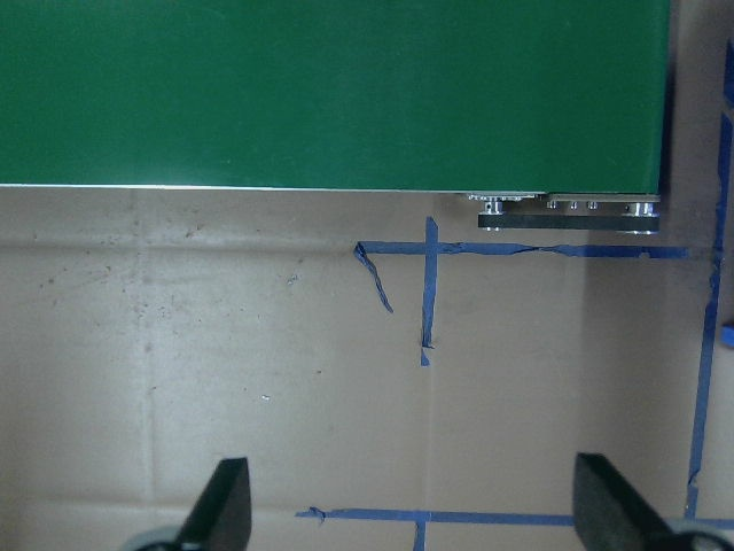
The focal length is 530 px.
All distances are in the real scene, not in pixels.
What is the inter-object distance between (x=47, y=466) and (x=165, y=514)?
11.7 centimetres

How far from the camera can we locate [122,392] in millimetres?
475

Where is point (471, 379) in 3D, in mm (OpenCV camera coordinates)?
(89, 90, 464)

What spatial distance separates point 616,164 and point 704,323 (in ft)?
0.60

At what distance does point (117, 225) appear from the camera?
0.46 meters

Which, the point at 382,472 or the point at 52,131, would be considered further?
the point at 382,472

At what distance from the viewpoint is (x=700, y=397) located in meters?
0.46

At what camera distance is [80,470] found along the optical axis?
0.48 meters

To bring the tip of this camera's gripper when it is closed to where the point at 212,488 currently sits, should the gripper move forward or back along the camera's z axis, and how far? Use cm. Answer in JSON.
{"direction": "back", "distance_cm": 3.3}

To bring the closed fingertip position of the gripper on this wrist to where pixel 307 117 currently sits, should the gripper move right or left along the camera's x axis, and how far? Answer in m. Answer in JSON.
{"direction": "left", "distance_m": 0.055}

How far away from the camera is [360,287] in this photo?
0.46 metres

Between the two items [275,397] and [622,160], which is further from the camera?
[275,397]

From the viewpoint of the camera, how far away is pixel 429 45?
0.37 meters

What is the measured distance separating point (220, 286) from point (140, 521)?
23.3 centimetres

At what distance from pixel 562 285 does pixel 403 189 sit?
174 mm

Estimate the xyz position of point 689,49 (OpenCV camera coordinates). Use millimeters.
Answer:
(258, -181, 426)

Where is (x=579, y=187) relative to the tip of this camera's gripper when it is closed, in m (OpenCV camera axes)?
(0.134, -0.119, 0.210)

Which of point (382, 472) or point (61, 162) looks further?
point (382, 472)

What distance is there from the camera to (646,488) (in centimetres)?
47.1

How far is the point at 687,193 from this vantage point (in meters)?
0.44

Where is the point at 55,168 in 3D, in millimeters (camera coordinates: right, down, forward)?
(-225, -77, 382)

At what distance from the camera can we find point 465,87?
0.37 m

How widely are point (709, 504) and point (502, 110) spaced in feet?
1.29

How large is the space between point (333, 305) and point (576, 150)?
22.7cm

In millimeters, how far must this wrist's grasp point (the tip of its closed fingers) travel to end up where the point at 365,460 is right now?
333
